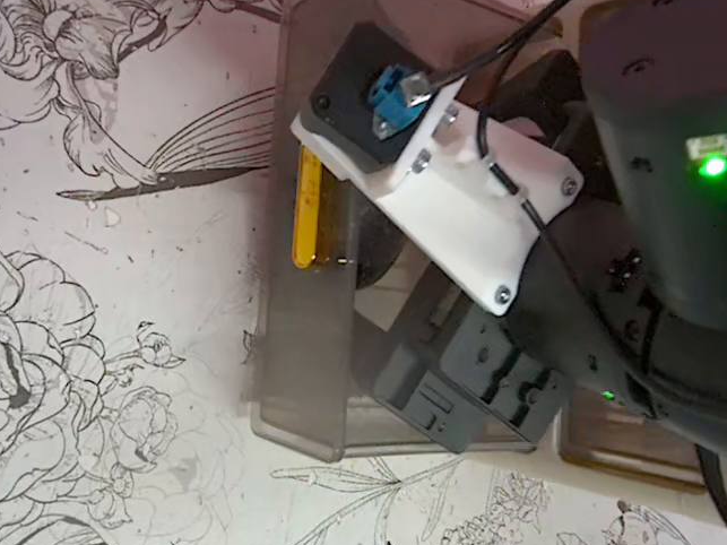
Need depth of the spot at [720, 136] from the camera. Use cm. about 16 centimeters
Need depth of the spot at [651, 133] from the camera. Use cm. about 16 centimeters
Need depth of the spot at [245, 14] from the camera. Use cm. about 37 centimeters
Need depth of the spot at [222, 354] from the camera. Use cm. about 34 centimeters
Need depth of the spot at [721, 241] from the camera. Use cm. about 17 centimeters
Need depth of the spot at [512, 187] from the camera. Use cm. about 25 centimeters
